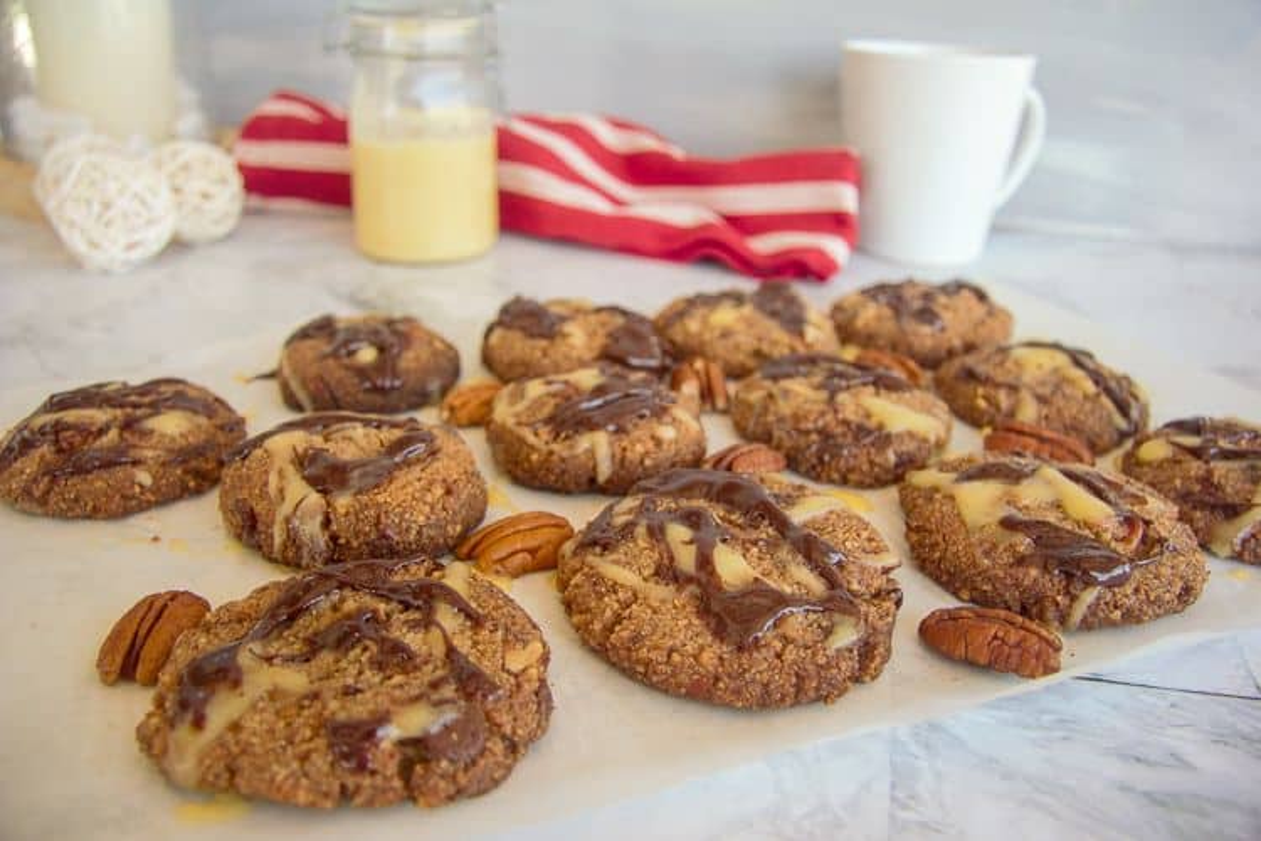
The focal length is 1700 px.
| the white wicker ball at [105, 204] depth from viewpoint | 59 centimeters |
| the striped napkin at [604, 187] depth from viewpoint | 68 centimeters |
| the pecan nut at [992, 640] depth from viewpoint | 40 centimeters |
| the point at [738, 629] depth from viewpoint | 39 centimeters |
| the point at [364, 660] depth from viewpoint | 38 centimeters |
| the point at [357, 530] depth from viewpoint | 43 centimeters |
